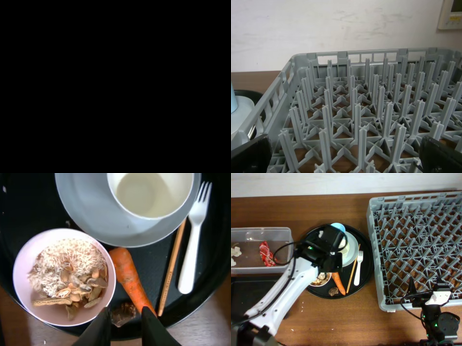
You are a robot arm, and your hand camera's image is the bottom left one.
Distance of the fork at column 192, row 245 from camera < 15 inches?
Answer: yes
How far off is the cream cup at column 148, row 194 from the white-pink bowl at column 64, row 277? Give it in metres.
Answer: The distance is about 0.16 metres.
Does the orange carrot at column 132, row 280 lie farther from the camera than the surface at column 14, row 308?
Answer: no
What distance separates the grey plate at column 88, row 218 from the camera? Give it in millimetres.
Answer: Somewhere near 226 millimetres.
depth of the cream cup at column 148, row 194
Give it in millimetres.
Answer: The depth is 220 millimetres.
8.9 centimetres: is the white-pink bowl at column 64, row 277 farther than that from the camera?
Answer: yes
